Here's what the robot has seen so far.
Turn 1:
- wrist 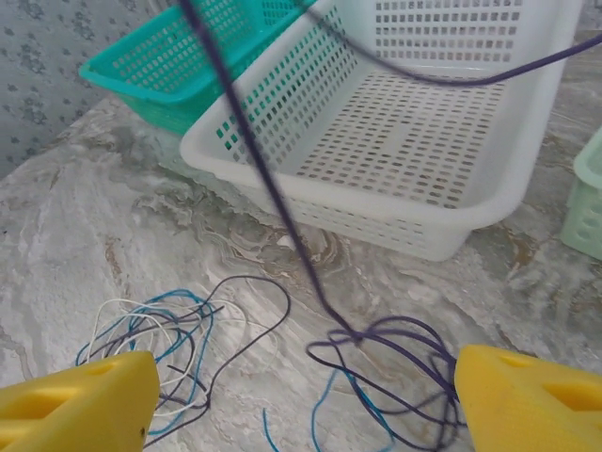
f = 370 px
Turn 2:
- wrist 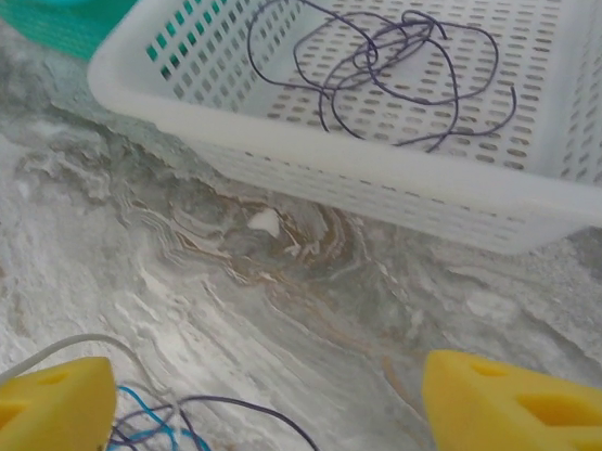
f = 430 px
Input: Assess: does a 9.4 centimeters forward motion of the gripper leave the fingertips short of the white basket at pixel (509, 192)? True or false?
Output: false
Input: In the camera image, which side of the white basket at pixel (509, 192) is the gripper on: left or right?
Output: left
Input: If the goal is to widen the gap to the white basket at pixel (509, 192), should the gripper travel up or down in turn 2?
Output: down
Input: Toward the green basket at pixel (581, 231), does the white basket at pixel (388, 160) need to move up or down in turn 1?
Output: down
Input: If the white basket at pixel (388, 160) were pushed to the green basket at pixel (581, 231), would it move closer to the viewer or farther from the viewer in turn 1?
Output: closer
